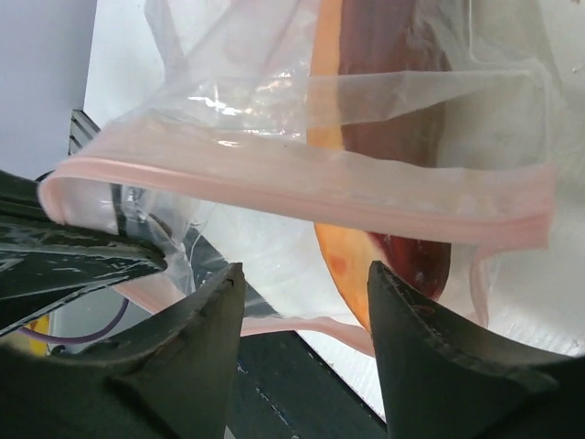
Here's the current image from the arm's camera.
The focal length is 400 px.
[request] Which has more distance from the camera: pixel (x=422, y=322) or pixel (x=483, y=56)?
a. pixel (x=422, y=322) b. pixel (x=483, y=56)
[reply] b
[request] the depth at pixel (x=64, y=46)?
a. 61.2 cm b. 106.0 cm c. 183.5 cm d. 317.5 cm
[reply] a
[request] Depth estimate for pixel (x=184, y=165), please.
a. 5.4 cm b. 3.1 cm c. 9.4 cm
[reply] c
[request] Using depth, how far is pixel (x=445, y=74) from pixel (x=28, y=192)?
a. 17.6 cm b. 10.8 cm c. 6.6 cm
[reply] a
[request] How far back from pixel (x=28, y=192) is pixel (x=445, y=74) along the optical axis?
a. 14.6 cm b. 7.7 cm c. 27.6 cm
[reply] b
